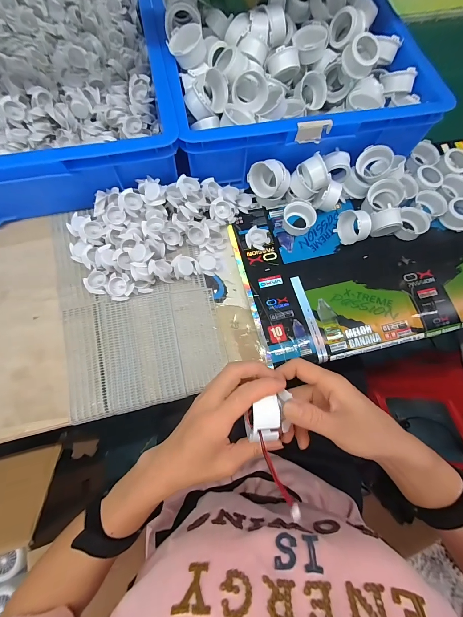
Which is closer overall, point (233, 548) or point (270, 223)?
point (233, 548)

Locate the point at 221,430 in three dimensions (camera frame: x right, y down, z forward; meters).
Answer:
(-0.008, 0.104, 0.237)

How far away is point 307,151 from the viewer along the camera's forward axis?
43.2 centimetres

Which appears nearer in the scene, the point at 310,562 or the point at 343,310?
the point at 310,562

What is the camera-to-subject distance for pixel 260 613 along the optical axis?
17.3 centimetres

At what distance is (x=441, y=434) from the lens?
0.97 meters

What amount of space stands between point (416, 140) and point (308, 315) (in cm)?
35.4

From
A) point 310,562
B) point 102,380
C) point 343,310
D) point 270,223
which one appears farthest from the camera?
point 270,223

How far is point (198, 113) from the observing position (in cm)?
41.8

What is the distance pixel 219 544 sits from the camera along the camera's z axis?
0.690 feet

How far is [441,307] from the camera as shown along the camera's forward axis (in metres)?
0.43

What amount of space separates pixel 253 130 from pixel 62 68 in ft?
1.22

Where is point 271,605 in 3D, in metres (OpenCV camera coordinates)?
(0.026, 0.189, 0.177)

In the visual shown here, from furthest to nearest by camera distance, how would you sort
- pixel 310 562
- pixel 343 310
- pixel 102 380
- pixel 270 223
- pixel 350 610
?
pixel 270 223
pixel 343 310
pixel 102 380
pixel 310 562
pixel 350 610

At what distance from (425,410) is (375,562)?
3.373ft

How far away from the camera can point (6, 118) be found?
441 mm

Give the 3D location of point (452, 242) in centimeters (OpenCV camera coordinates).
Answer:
(39.7, -11.8, 49.7)

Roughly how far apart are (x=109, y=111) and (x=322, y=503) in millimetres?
709

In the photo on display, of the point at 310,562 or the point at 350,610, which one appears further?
the point at 310,562

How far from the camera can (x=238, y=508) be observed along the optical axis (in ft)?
0.88

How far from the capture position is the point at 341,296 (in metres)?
0.44

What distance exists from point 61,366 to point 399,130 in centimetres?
63.2

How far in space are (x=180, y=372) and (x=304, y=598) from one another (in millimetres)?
261
